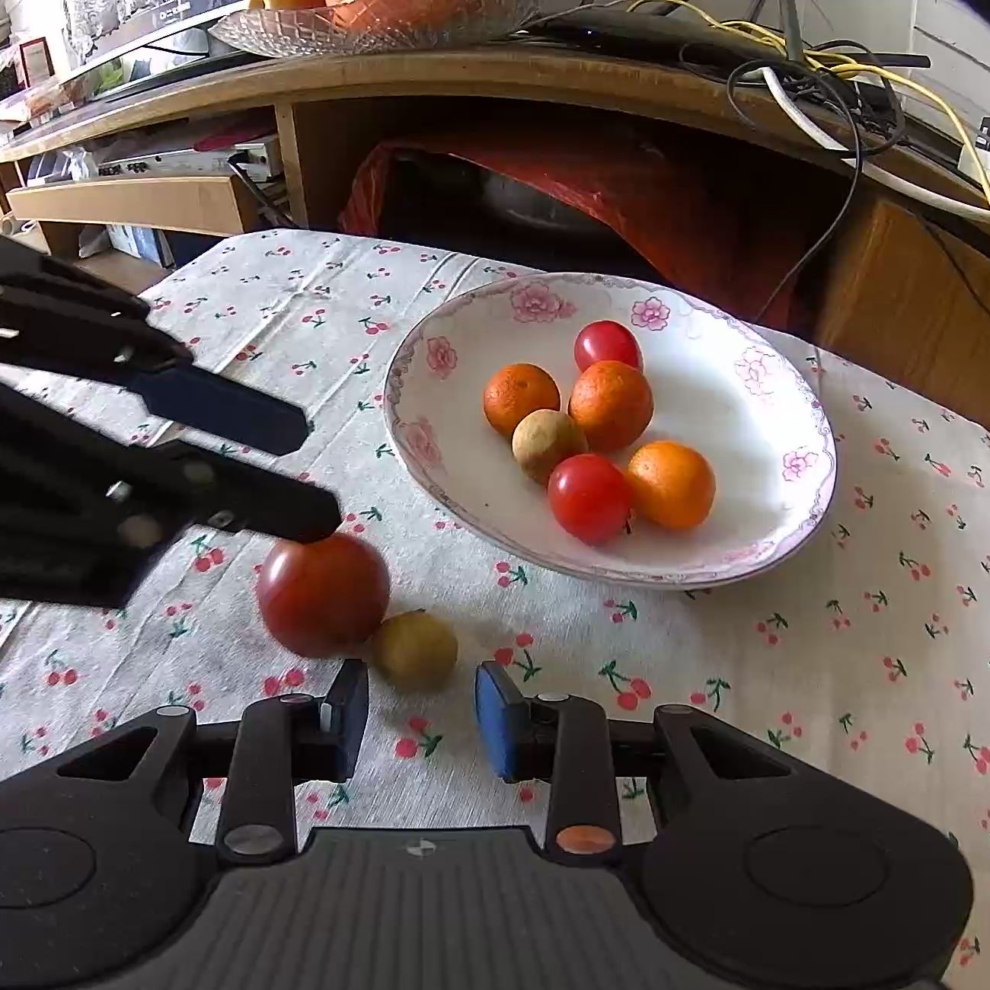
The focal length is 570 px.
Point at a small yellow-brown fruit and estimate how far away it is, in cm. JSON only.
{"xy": [418, 652], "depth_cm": 16.1}
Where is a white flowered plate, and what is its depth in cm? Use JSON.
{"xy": [726, 366], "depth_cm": 23.3}
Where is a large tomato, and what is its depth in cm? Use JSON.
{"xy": [323, 595], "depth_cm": 15.8}
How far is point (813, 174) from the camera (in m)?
0.35
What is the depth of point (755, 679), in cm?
16.4
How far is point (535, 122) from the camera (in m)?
0.36
